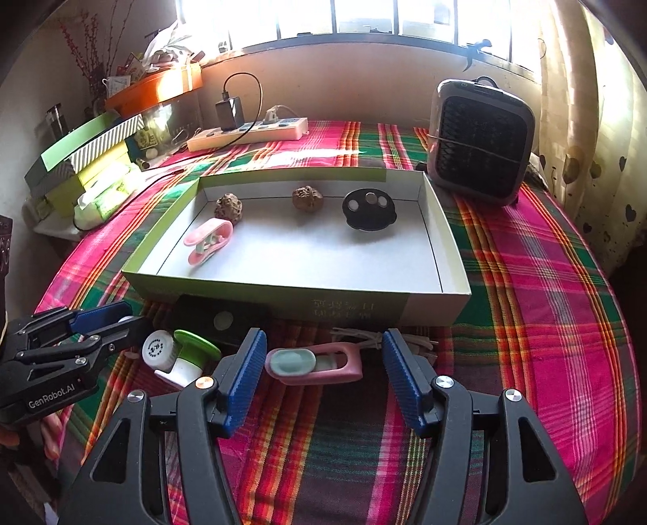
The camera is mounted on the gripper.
Q: For the spot at pixel column 333, row 324 and the spot at pixel column 434, row 389, how much farther from the camera is the first?
A: 3.1 in.
Q: How far is the spot at pixel column 284, row 363 from me, looking through this camera?
A: 4.6 in from the camera.
Q: Distance between the spot at pixel column 502, row 159 and the spot at pixel column 426, row 306 please
A: About 7.6 in, straight-line.
Q: How far is the spot at pixel column 502, row 159 from where the picture was taken?
A: 7.2 in from the camera.
Q: Estimate the camera's range to the spot at pixel column 495, row 391.
A: I'd estimate 4.3 in.
